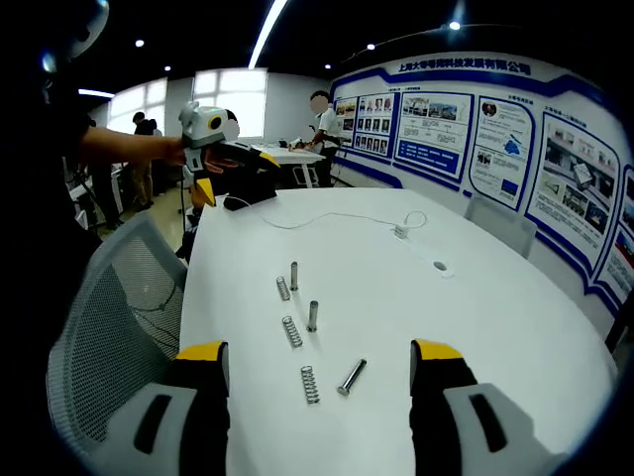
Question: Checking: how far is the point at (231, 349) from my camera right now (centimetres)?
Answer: 25.4 centimetres

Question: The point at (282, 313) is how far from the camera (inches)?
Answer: 13.0 inches

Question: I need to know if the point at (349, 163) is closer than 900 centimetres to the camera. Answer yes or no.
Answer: Yes

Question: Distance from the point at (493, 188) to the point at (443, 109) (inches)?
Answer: 43.4 inches

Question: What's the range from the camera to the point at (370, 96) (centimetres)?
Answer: 283.9 centimetres

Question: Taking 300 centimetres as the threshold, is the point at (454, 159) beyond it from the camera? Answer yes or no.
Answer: No

